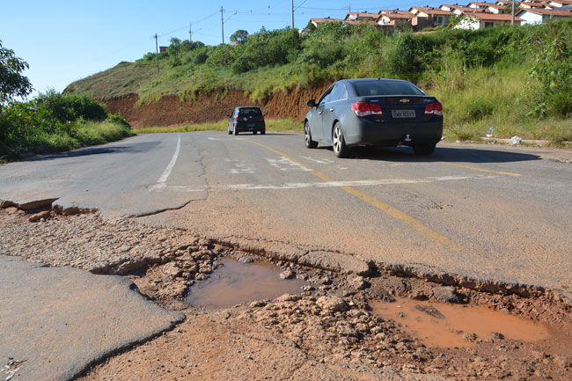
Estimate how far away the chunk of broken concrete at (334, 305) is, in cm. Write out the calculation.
Edges: (316, 303), (349, 305)
Real size ~ 20.4 cm
Size in pixels = sqrt((349 - 316)**2 + (305 - 303)**2) = 33 px
Focal length ~ 500 px
Depth = focal length * real size / size in pixels = 500 * 20.4 / 33 = 309.1 cm
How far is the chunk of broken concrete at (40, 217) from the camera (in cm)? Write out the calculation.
Edges: (27, 219), (50, 213)
Real size ~ 28.0 cm
Size in pixels = sqrt((50 - 27)**2 + (219 - 213)**2) = 24 px
Depth = focal length * real size / size in pixels = 500 * 28.0 / 24 = 583.3 cm
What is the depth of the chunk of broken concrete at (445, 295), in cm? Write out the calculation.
Edges: (433, 295), (461, 296)
Real size ~ 18.6 cm
Size in pixels = sqrt((461 - 433)**2 + (296 - 295)**2) = 28 px
Depth = focal length * real size / size in pixels = 500 * 18.6 / 28 = 332.1 cm
